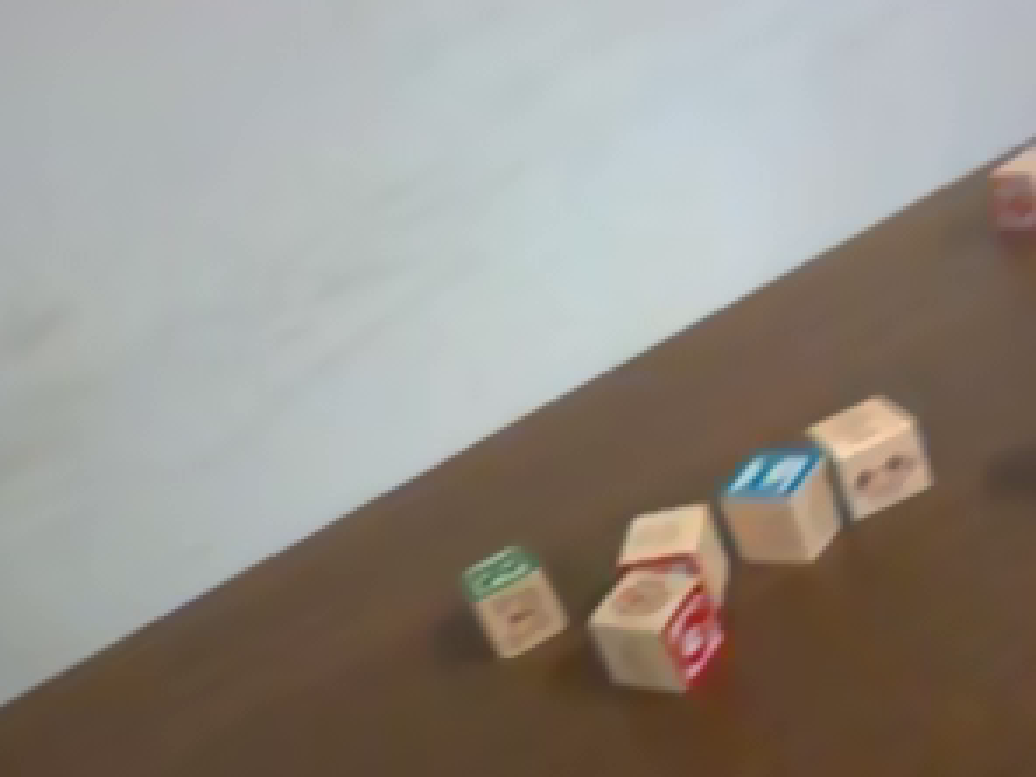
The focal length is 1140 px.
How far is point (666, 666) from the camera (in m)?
0.387
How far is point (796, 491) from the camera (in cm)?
40.6
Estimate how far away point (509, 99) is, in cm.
57.6
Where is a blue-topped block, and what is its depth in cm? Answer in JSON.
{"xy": [775, 498], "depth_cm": 40.9}
